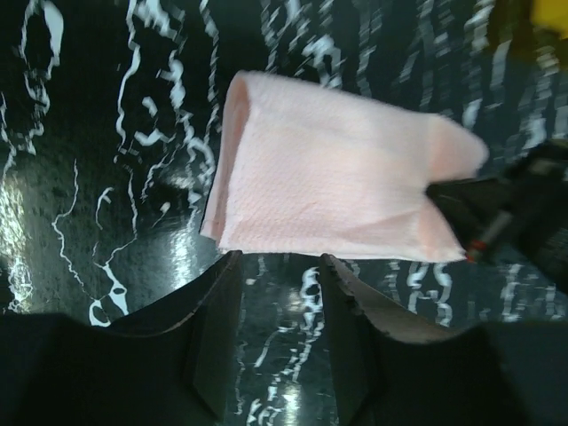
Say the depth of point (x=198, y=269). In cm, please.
~26.0 centimetres
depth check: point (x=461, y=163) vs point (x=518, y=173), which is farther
Point (x=461, y=163)
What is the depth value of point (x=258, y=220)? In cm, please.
~27.5 centimetres
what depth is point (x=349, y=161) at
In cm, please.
~29.9 centimetres
